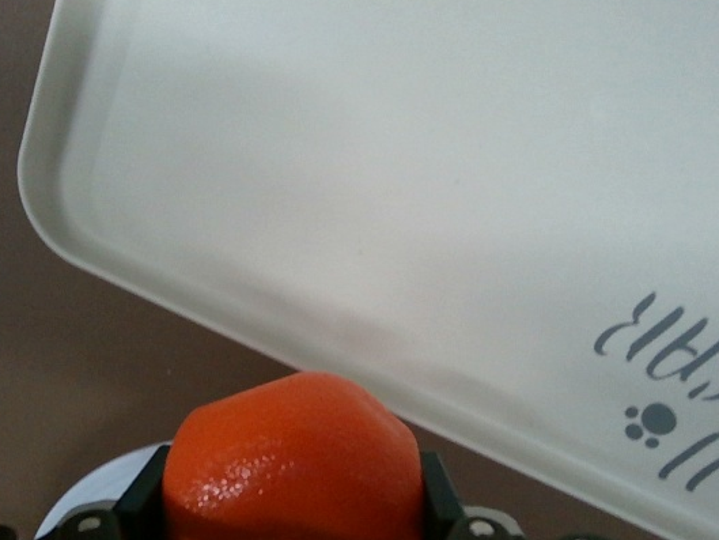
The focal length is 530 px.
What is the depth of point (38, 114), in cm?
19.9
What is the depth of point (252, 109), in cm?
19.6
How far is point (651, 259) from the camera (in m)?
0.19
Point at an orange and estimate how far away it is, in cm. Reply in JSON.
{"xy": [292, 491], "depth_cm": 12.2}
